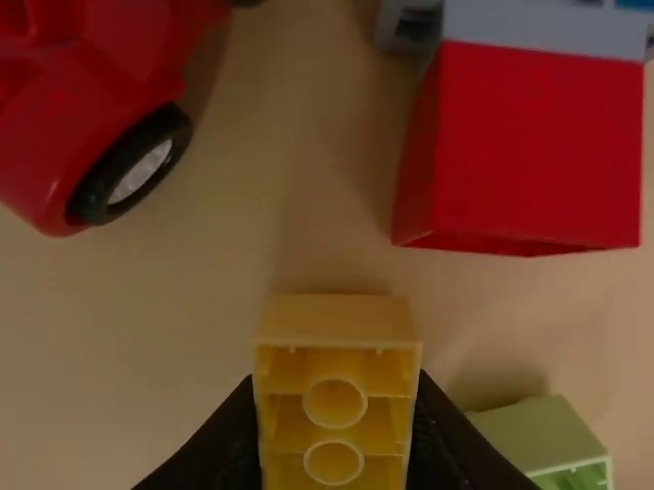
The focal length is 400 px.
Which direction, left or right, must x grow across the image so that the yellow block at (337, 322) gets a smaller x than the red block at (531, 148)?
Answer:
right
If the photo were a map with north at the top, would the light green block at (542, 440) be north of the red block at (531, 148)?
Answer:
no
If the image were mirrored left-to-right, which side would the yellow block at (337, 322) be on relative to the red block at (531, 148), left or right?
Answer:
right
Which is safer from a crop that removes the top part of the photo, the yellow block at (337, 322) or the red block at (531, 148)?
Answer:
the yellow block
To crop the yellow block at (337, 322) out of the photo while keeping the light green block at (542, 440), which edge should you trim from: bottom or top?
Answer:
top
